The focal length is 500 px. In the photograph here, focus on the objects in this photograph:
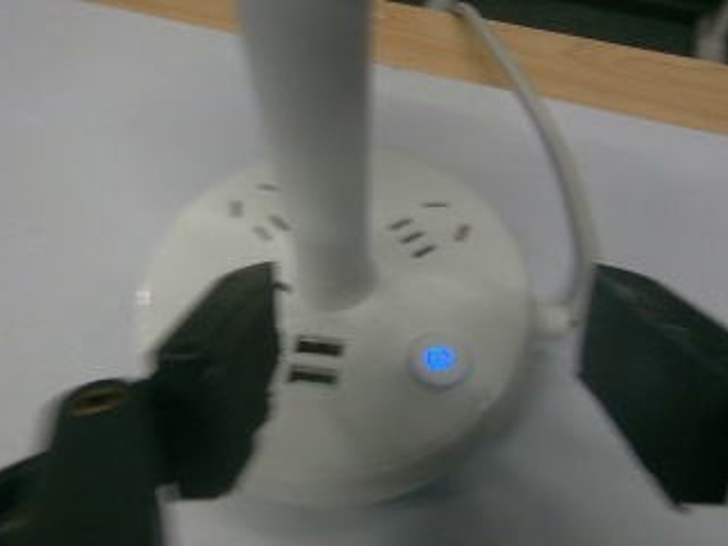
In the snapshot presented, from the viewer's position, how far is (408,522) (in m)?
0.140

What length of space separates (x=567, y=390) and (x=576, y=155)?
11.6 centimetres

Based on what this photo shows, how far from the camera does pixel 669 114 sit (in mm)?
275

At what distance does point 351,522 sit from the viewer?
140mm

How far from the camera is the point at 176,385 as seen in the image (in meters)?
0.069

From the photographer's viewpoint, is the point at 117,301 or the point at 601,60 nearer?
the point at 117,301

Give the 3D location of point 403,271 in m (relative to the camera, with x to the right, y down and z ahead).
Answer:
(0.012, 0.000, 0.151)

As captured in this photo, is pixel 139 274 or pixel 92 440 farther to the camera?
pixel 139 274

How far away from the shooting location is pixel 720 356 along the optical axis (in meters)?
0.064

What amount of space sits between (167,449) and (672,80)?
1.118 ft

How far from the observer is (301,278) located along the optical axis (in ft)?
0.465

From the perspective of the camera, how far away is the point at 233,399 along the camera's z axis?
0.073 meters

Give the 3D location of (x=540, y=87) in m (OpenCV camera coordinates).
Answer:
(0.104, -0.109, 0.287)

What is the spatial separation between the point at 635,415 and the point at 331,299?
0.085m

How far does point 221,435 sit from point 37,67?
0.893 feet

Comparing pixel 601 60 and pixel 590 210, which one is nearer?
pixel 590 210

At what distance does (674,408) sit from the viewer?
6.8 cm

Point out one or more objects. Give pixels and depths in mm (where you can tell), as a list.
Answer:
- white cord (565,169)
- USB ports (317,349): 137 mm
- lit blue power button (437,362): 133 mm
- thin stem (315,146): 97 mm
